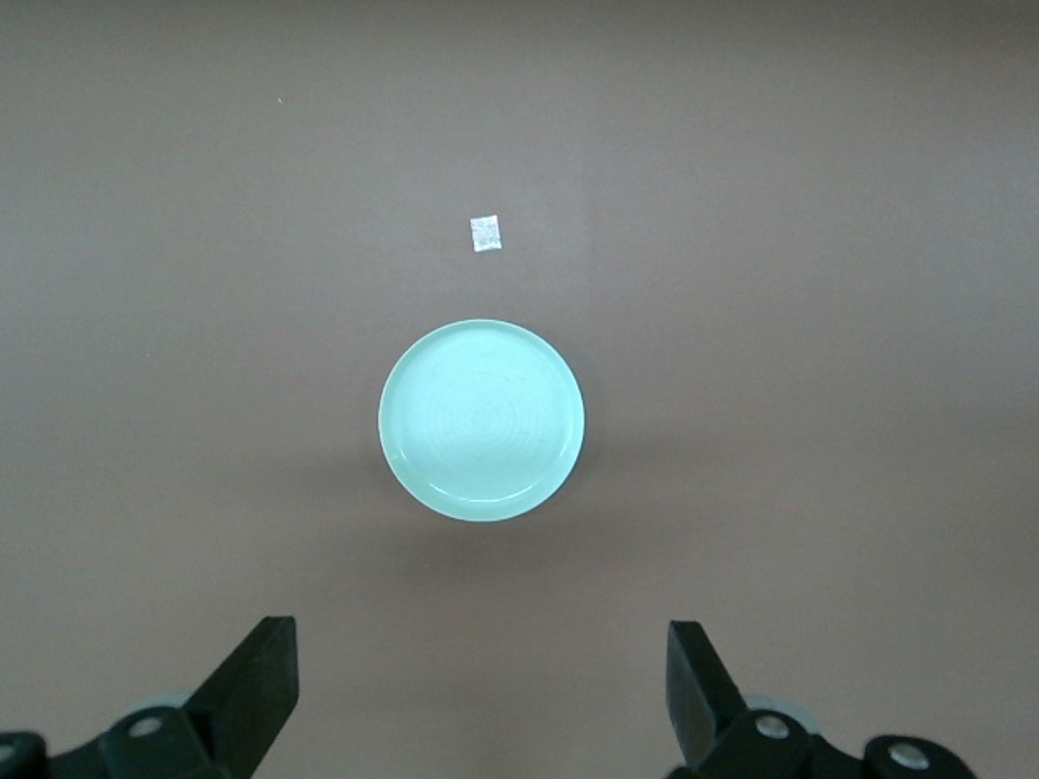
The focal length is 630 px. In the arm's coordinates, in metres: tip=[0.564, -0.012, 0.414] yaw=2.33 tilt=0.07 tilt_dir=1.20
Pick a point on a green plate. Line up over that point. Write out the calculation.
Green plate: pixel (484, 419)
Spot straight below the gripper: (500, 397)
Offset right in the image: about -0.016 m
Offset up in the image: about -0.021 m
Image right, in the arm's axes = (cos(yaw), sin(yaw)) = (cos(2.33), sin(2.33)) = (-0.688, 0.725)
Image up, in the arm's axes = (-sin(yaw), cos(yaw)) = (-0.725, -0.688)
Move = offset right * image right + offset up * image up = -0.016 * (-0.688, 0.725) + (-0.021) * (-0.725, -0.688) = (0.026, 0.003) m
Target = tip + move = (0.564, -0.012) + (0.026, 0.003) = (0.590, -0.009) m
Length of the move = sqrt(0.026^2 + 0.003^2) = 0.026 m
Already lined up (within 0.02 m)? 0.026 >= 0.02, so no
